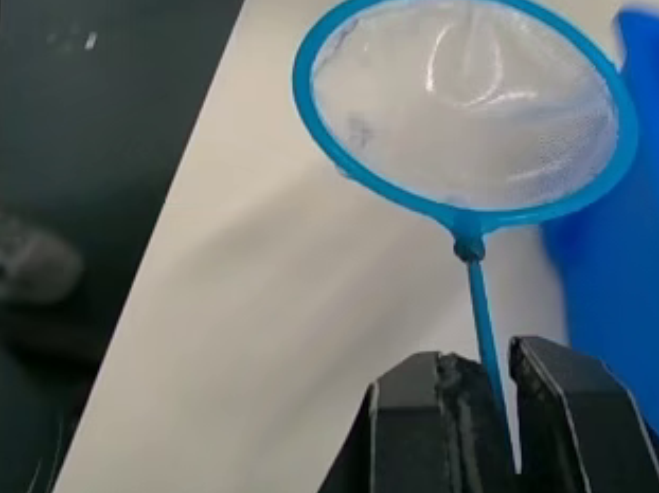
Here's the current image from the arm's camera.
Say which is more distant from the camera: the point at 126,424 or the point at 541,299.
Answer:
The point at 541,299.
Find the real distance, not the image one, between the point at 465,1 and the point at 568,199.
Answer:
Approx. 5.5 centimetres.
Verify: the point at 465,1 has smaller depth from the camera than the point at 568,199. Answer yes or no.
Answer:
No.
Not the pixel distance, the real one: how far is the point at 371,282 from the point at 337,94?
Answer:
Approx. 11.0 centimetres.
